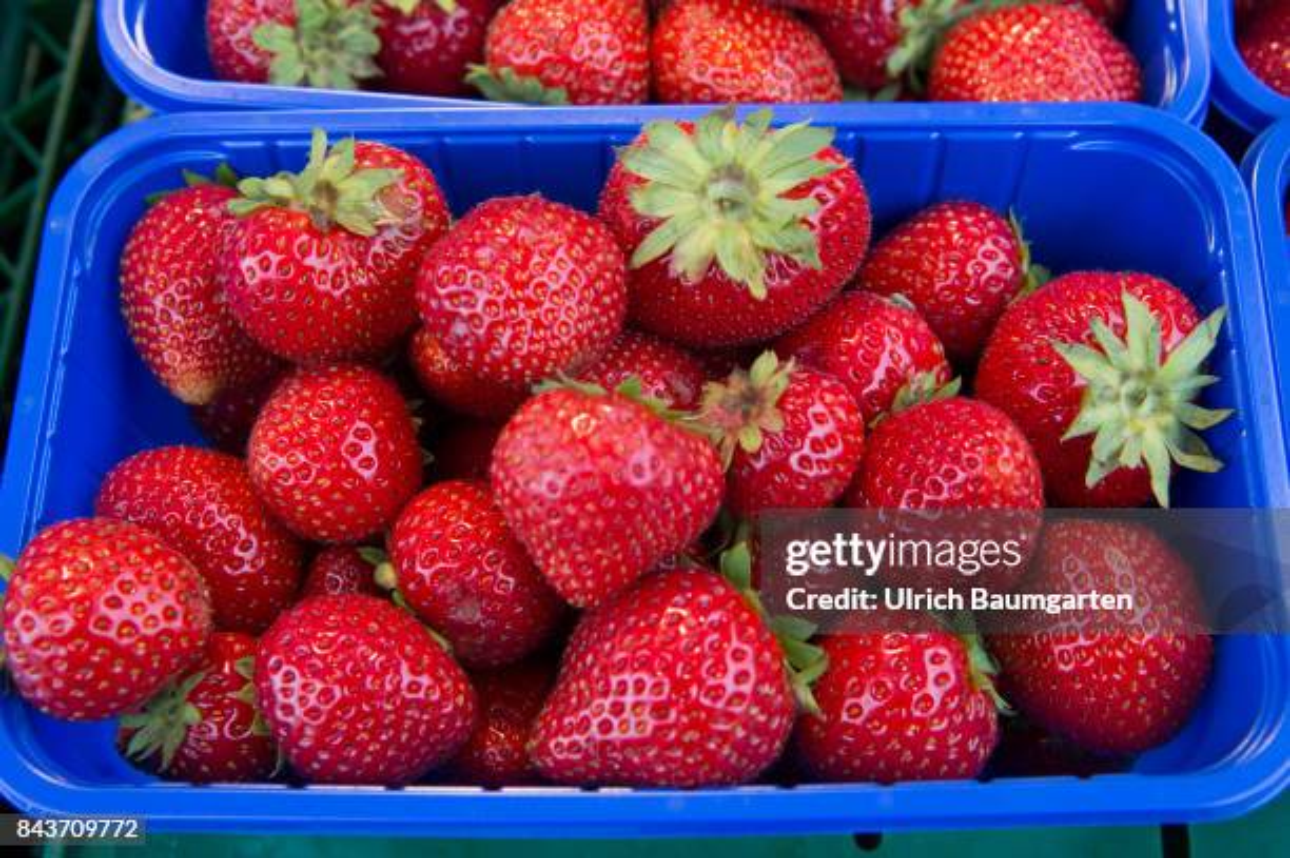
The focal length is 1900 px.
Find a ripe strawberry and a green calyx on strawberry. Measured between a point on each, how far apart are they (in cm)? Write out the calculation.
Ripe strawberry: at (732, 226), depth ≈ 28.3 cm
Green calyx on strawberry: at (728, 195), depth ≈ 28.1 cm
Gap across the image ≈ 0.5 cm
Depth gap = 28.3 − 28.1 = 0.2 cm
Distance = √(gap across the image² + depth gap²) = √(0.5² + 0.2²) = 0.5 cm
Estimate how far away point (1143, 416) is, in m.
0.296
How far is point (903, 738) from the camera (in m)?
0.280
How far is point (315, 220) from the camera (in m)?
0.290
